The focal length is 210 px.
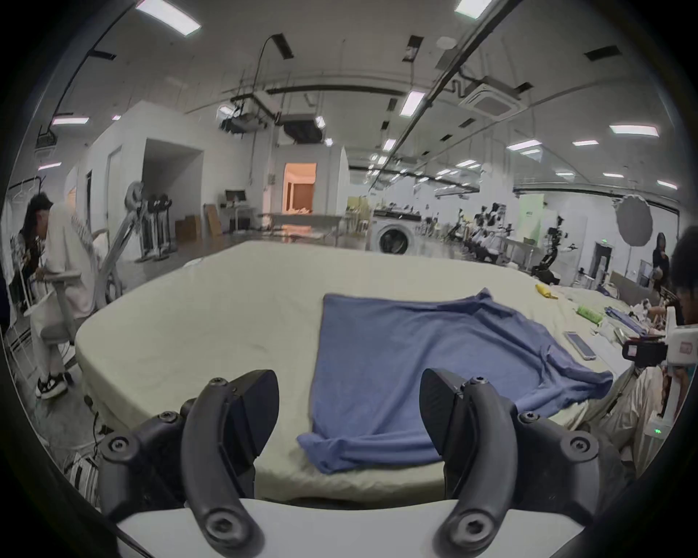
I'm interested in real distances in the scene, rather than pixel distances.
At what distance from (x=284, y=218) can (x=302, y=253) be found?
1242mm

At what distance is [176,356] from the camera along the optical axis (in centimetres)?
26.3

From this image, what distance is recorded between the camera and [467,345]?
40.4cm

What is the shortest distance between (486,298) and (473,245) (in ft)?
17.685

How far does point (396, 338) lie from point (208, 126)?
6.486 meters

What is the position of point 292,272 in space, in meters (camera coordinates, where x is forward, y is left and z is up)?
(0.740, 0.208, 0.027)

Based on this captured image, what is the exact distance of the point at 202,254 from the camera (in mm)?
3109

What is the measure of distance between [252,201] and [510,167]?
9.316 metres

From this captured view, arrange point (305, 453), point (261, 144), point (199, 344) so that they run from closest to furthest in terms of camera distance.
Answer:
point (305, 453)
point (199, 344)
point (261, 144)

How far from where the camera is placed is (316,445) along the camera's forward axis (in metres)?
0.168

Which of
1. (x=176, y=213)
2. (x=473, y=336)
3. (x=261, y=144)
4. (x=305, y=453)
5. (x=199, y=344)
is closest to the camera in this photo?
(x=305, y=453)

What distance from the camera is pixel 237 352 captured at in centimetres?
31.5

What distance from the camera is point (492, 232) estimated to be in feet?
14.486

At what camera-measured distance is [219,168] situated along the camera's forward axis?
454.6 cm

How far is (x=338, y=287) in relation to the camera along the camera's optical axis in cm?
64.6

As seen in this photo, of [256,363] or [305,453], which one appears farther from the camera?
[256,363]

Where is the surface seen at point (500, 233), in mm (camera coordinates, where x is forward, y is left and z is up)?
(4361, -3924, 1217)

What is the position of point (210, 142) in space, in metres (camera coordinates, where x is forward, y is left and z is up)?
(3.905, 3.739, 3.690)

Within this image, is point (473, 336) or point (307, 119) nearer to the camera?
point (473, 336)

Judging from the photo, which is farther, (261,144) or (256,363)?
(261,144)

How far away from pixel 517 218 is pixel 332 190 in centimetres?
605.5

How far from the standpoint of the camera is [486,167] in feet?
18.927

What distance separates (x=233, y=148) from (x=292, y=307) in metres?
6.978
